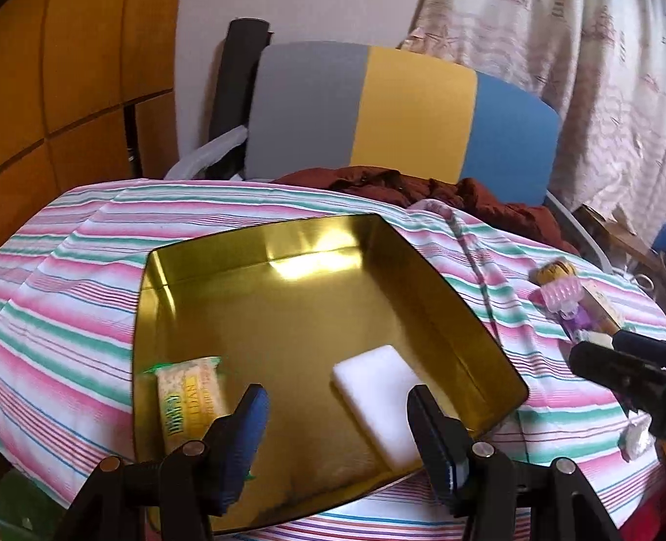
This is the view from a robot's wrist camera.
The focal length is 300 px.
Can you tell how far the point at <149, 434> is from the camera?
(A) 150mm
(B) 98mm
A
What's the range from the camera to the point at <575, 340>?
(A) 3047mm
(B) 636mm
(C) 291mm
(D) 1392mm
C
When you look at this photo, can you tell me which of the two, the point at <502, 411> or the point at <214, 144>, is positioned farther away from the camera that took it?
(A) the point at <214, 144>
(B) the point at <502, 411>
A
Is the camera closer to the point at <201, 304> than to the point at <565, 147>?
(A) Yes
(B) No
A
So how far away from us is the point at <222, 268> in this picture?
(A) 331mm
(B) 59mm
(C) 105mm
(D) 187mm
A
